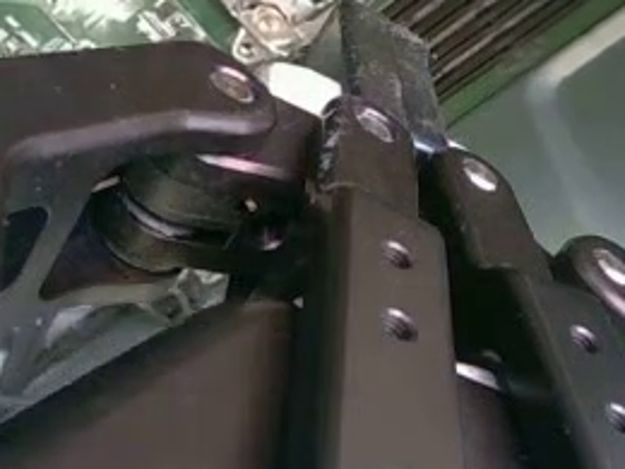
Can you see whether the surface at (212, 87) or the surface at (296, 342) is farther from the camera? the surface at (212, 87)
Tell me how far into the scene the surface at (205, 342) sits, measured from the camera. roughly 8.3cm
The surface at (97, 66) is less than 24cm from camera, true? (yes/no) yes
distance from camera to the surface at (193, 87)? roughly 10.9cm
does the surface at (284, 359) sit further than 3cm away from the lens
(yes/no) yes
depth from camera for the surface at (13, 272) roughly 9.4cm
